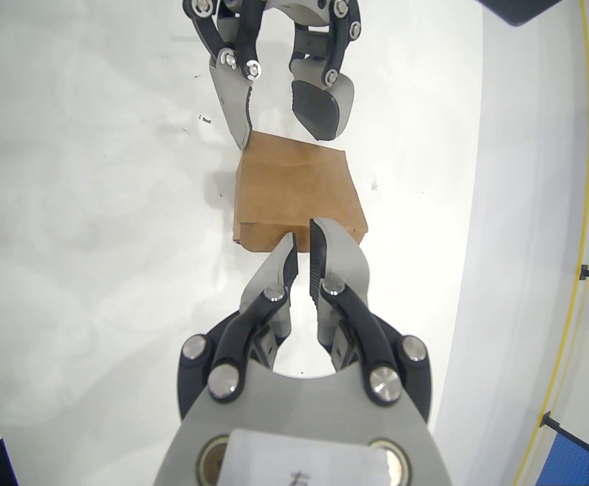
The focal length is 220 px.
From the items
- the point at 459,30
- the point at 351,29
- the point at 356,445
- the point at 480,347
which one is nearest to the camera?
the point at 356,445

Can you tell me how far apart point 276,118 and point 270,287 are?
213 mm

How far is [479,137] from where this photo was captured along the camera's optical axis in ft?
1.123

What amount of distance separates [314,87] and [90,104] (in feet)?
0.693

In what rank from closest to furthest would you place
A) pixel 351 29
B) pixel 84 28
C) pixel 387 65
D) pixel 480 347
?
pixel 351 29, pixel 84 28, pixel 387 65, pixel 480 347

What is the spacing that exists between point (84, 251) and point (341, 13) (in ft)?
0.911

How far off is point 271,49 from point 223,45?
0.164 meters

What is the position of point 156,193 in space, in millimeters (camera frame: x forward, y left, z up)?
(211, 144, 37)

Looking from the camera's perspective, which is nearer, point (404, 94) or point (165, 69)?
point (165, 69)

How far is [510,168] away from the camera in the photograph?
0.381 metres

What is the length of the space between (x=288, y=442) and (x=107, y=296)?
24.8 cm

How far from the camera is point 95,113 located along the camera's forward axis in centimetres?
18.9

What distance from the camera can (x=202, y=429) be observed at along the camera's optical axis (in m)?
0.049

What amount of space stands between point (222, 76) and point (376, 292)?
28.7 centimetres

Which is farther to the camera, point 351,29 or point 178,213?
point 178,213

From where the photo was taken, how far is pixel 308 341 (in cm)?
27.5

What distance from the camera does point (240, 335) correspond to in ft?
0.229

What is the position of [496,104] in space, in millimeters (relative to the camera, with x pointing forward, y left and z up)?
(357, -322, 212)

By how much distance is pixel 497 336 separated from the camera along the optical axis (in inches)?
16.29

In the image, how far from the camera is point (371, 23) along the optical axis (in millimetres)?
267

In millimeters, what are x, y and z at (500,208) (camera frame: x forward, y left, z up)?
(380, -345, 40)

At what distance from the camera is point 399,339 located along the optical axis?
0.237ft

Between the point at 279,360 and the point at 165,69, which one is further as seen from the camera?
the point at 279,360
